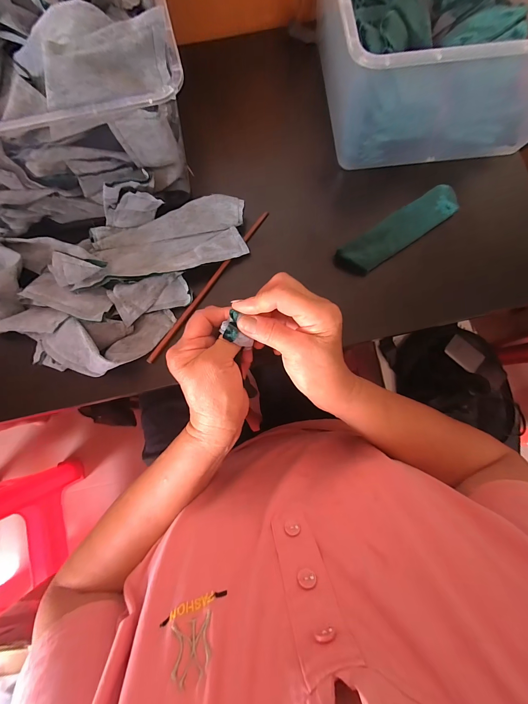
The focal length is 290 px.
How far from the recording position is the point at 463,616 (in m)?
0.160

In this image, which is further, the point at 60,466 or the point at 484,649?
the point at 60,466

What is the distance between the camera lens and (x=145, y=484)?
274 mm

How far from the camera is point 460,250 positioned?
1.204ft

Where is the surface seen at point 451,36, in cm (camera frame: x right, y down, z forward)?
(21.4, -36.1, 32.9)

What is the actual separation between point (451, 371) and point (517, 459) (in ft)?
1.014

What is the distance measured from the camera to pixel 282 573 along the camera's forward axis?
0.668 ft

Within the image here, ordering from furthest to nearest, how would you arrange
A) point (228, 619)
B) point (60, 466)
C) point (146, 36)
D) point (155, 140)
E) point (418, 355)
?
point (60, 466)
point (418, 355)
point (155, 140)
point (146, 36)
point (228, 619)

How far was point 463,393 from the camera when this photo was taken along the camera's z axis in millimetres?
579

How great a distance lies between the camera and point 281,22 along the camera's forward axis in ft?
1.402

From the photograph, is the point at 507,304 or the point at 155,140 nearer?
the point at 155,140

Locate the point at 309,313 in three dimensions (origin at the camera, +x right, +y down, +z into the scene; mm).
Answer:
(38, -32, 240)

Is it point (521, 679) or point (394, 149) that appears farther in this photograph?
point (394, 149)

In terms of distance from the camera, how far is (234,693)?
15.0 centimetres

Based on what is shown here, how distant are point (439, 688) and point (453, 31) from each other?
22.79 inches

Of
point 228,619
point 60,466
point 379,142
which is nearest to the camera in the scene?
point 228,619

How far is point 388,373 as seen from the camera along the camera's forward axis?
618 mm

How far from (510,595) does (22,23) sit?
552mm

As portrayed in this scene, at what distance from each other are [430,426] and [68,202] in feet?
1.558

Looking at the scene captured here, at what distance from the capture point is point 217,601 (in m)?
0.190

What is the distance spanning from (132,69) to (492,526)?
1.489 feet

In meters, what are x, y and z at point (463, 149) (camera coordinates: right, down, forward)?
(0.259, -0.262, 0.372)

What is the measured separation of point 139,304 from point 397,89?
0.348m
